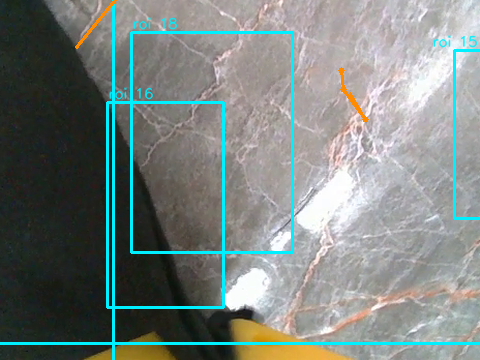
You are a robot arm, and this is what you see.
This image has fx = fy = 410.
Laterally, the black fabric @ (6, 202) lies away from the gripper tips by 54 mm left.
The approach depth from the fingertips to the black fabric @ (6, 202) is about 21 mm.
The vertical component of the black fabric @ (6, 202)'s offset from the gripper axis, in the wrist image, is 24 mm up.
